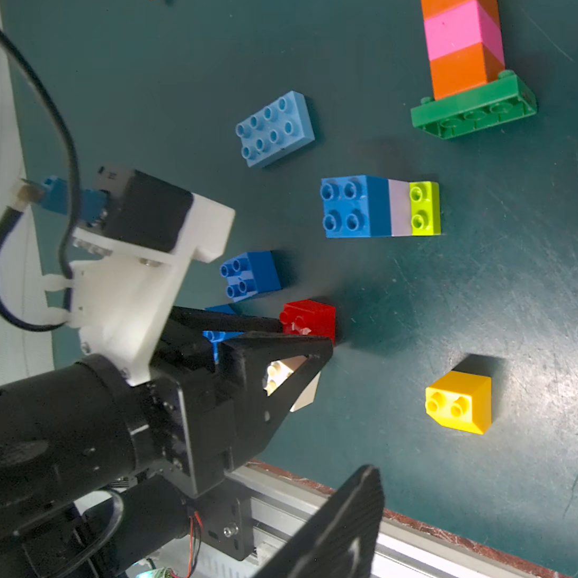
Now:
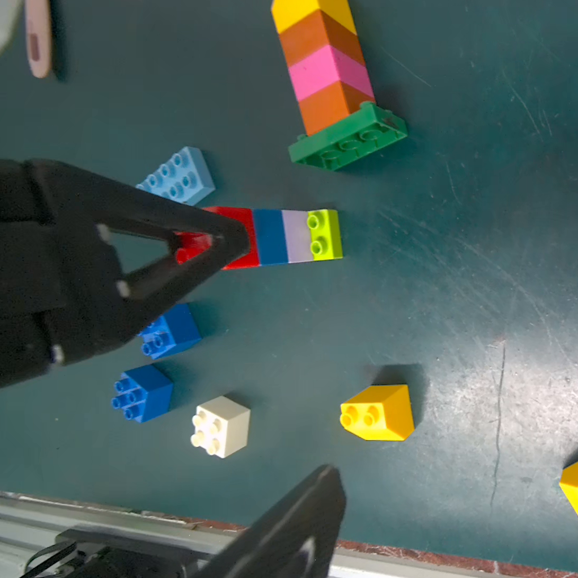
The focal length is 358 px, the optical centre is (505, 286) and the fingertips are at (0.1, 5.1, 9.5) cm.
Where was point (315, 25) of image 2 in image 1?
out of view
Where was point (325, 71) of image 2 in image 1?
[466, 30]
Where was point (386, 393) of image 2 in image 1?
[472, 385]
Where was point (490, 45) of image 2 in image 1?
out of view
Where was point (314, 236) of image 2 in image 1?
[415, 209]
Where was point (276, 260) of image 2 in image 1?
[380, 233]
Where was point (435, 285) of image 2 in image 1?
[540, 281]
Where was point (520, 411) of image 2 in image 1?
out of view
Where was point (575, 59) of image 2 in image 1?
out of view
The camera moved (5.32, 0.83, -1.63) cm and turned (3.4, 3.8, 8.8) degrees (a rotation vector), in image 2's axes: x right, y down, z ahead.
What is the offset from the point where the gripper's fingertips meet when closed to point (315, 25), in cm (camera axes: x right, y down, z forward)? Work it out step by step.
Match in image 1: out of view, so can't triangulate
Depth by eye ≈ 20.3 cm
Right of the camera ≈ -10.9 cm
Down from the camera ≈ -13.9 cm
Offset = (right, down, depth) - fingertips = (-10.9, -13.9, 20.3) - (0.1, 5.1, 9.5) = (-11.0, -19.0, 10.8) cm
Between the fingers? no
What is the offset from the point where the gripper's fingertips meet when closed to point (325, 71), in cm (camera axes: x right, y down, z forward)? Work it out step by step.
Match in image 1: (466, 30)
Lens distortion: small
Corrected for the turn = (466, 30) rotated by (-3.4, -3.8, -8.8) degrees = (408, 68)
Parallax in x = 408 - 325 = 83 px
Pixels from centre = 408 - 505 = -97 px
Depth = (focal length * move right - pixels from centre * move ahead) / parallax = (358 * 5.32 - (-97) * (-1.63)) / 83 = (1904.56 - 158.11) / 83 = 1746.45 / 83 = 21.0 cm
Right of the camera ≈ -10.7 cm
Down from the camera ≈ -11.8 cm
Offset = (right, down, depth) - fingertips = (-10.7, -11.8, 21.0) - (0.1, 5.1, 9.5) = (-10.8, -16.9, 11.5) cm
Between the fingers? no
